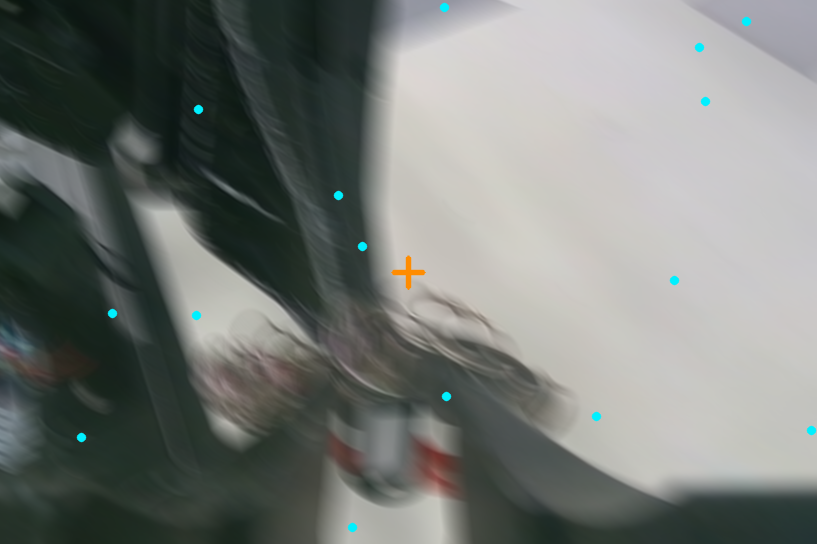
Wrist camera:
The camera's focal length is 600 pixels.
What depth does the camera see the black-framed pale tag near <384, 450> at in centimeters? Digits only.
17.0
